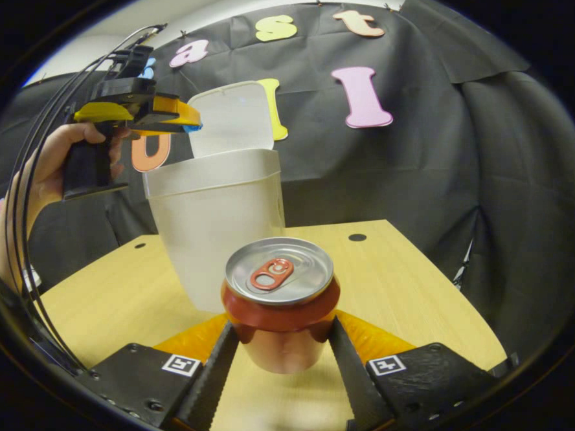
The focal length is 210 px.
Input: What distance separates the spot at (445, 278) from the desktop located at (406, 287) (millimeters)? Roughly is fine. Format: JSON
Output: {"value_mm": 98}
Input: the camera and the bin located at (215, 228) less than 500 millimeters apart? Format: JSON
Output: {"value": true}
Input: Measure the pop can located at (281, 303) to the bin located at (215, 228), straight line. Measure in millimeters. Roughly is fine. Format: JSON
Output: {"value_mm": 223}
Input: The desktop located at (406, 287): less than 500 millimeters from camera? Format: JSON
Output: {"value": true}
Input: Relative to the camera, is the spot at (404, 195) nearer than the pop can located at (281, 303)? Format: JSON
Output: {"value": false}
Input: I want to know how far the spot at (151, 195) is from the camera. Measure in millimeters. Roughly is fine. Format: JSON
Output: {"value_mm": 271}
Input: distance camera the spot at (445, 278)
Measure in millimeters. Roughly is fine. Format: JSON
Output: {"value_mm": 311}
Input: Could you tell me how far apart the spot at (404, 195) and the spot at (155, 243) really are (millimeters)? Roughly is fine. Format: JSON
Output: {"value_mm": 1016}
